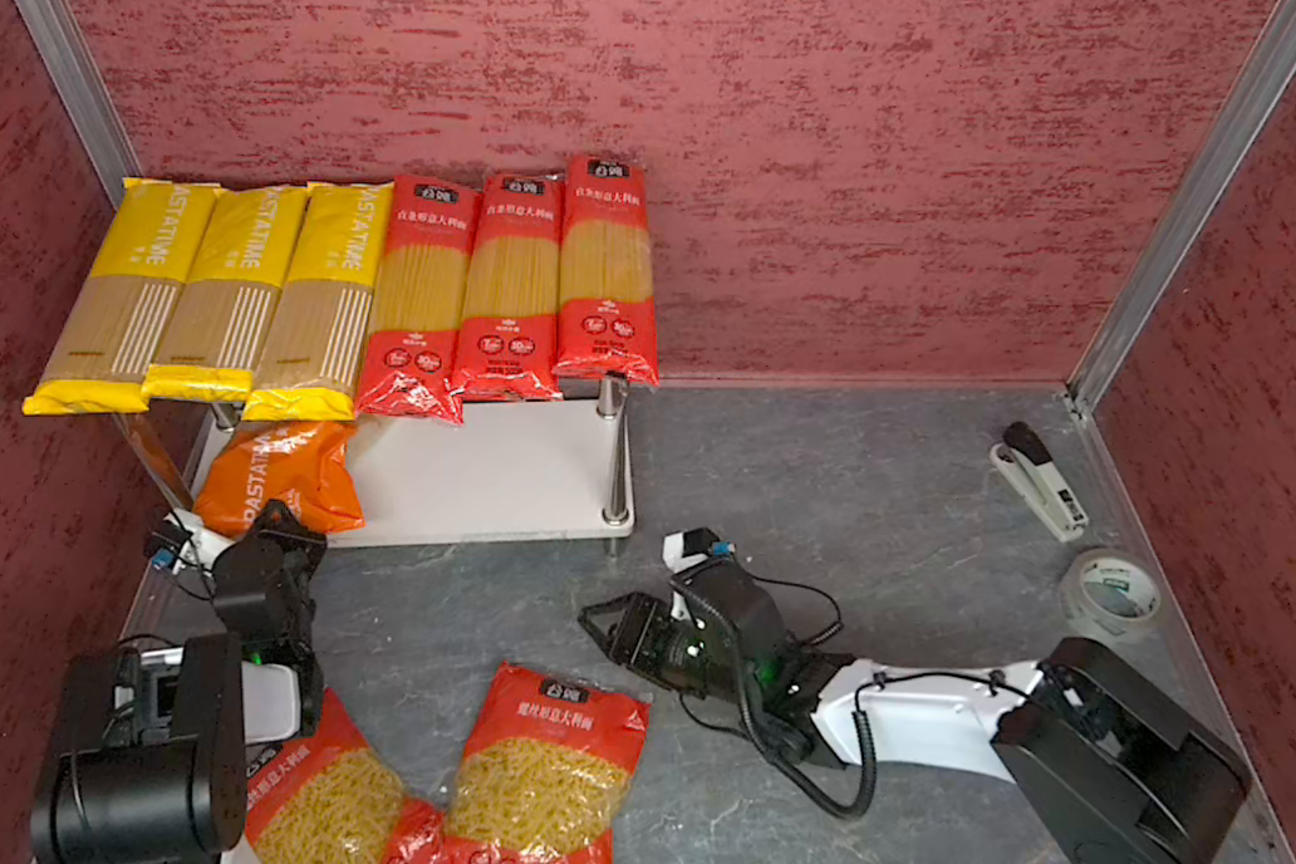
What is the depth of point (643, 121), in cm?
95.9
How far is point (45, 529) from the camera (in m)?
0.902
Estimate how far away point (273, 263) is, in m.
0.818
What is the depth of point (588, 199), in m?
0.864
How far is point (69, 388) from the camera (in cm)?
71.5
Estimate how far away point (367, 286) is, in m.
0.794
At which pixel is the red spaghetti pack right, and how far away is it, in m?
(605, 332), 0.756 m
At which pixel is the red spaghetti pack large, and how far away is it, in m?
(422, 273), 0.800 m
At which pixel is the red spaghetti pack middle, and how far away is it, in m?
(511, 319), 0.758 m
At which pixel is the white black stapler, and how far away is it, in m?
(1040, 484), 1.093 m
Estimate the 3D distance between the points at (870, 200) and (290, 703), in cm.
80.5
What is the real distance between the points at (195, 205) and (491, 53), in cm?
32.5
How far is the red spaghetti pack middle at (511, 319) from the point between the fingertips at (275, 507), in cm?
36.4
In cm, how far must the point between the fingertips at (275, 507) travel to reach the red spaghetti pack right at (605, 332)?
42.1
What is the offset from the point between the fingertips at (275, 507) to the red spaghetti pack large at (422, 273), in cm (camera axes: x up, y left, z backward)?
21.2, -18.3, 14.4
